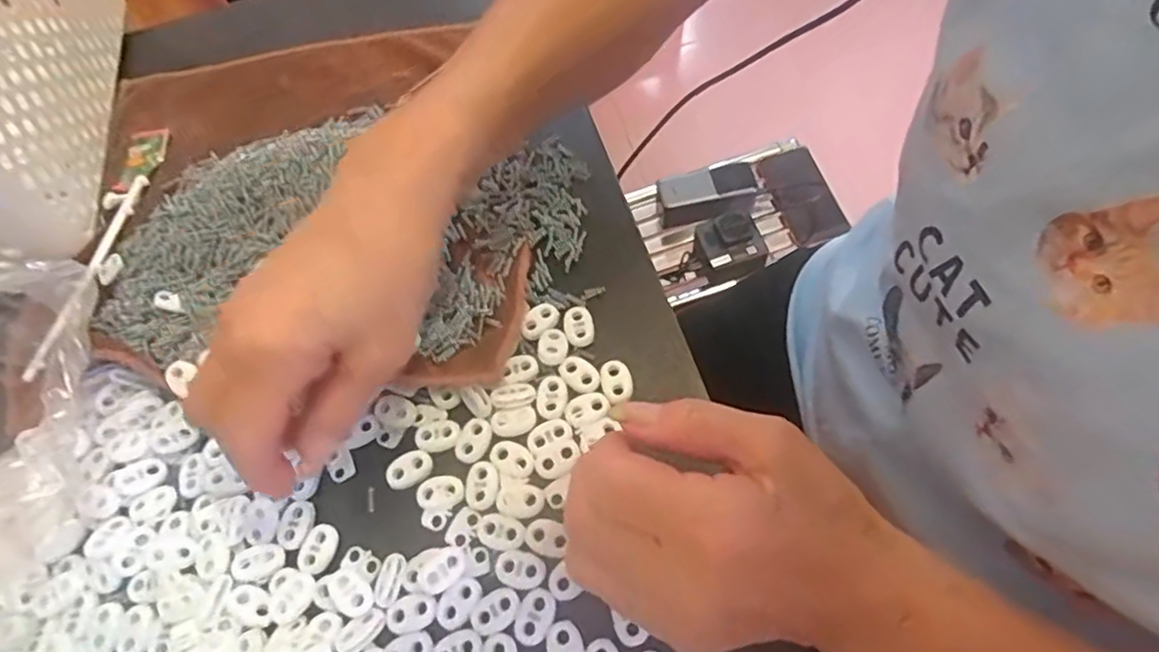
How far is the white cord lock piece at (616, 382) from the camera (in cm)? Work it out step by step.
Endpoints: (615, 360), (615, 404)
True size ≈ 2.2 cm
Size in the image = 404 - 360 = 44 px
Focal length ≈ 620 px
Distance from the camera = focal length · true size / size in the image = 620 · 2.2 / 44 = 31.0 cm
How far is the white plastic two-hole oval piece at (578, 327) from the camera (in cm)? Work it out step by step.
Endpoints: (578, 306), (578, 347)
True size ≈ 2.2 cm
Size in the image = 347 - 306 = 41 px
Distance from the camera = focal length · true size / size in the image = 620 · 2.2 / 41 = 33.3 cm
